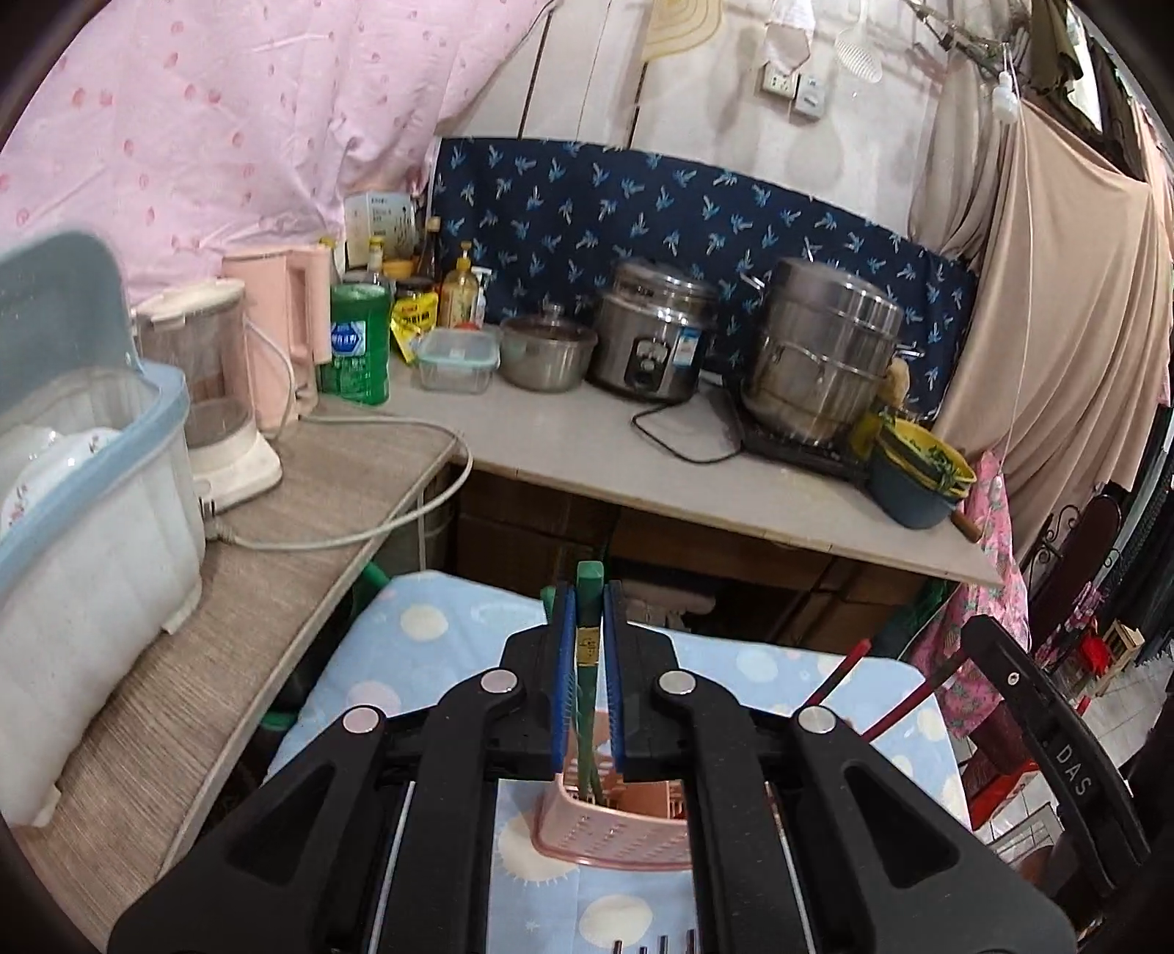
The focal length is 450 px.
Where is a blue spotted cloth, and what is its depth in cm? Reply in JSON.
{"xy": [411, 639], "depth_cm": 38.6}
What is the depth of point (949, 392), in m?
0.869
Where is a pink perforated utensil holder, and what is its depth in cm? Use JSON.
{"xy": [613, 830], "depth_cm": 19.2}
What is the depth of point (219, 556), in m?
0.320
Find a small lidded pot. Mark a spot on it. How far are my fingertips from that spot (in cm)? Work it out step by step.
Where the fingertips would meet: pixel (587, 593), depth ~ 13.1 cm
Small lidded pot: pixel (547, 349), depth ~ 78.8 cm
Forward = object depth - fingertip depth = 78.8 - 13.1 = 65.7 cm
Right of the fingertips ~ -7.4 cm
Down from the fingertips ~ -26.1 cm
Straight-line distance = sqrt(forward**2 + right**2 + down**2) = sqrt(65.7**2 + (-7.4)**2 + (-26.1)**2) = 71.1 cm
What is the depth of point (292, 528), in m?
0.379
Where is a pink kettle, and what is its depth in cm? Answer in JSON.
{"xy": [286, 331], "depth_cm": 45.4}
